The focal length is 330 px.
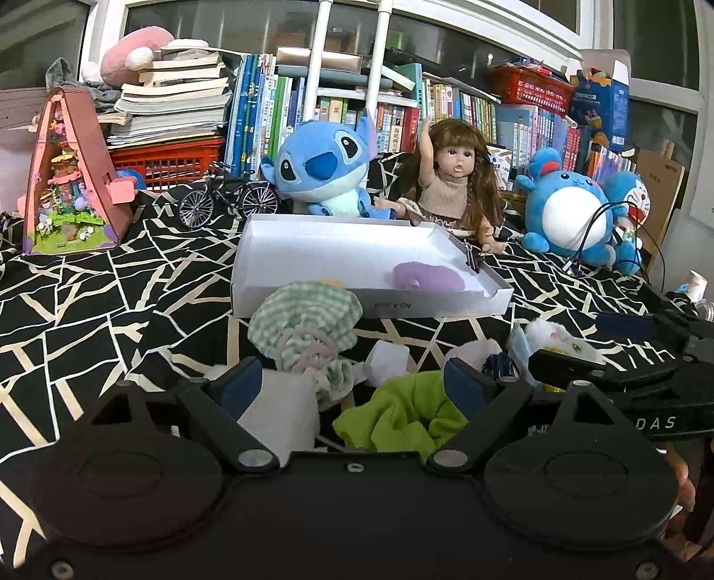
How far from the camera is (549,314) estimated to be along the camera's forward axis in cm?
37.5

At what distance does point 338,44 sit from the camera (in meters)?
0.714

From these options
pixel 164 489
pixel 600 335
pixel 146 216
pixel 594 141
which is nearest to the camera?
pixel 164 489

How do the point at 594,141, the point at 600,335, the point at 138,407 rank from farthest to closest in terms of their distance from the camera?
the point at 594,141
the point at 600,335
the point at 138,407

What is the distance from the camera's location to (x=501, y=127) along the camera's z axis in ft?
2.208

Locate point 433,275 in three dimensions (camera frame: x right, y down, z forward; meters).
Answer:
(0.083, -0.006, 0.346)

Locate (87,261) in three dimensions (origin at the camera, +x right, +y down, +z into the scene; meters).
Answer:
(-0.363, -0.027, 0.343)

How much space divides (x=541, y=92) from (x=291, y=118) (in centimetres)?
61.8

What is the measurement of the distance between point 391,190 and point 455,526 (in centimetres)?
63.4

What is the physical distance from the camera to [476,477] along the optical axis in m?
0.053

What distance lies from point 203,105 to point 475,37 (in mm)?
733

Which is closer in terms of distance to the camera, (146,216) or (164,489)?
(164,489)

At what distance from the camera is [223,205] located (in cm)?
51.6

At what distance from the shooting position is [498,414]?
7.4 centimetres

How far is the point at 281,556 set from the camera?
0.035 meters

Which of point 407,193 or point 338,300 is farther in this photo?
point 407,193

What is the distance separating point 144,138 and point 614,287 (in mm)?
862

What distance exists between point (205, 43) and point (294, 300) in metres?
0.556

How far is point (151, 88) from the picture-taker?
395 mm

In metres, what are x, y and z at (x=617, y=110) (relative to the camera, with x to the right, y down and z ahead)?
(0.710, -0.461, 0.597)

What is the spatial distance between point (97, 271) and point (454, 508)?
0.440m

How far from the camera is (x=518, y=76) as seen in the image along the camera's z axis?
62.2cm

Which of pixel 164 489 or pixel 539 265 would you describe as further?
pixel 539 265
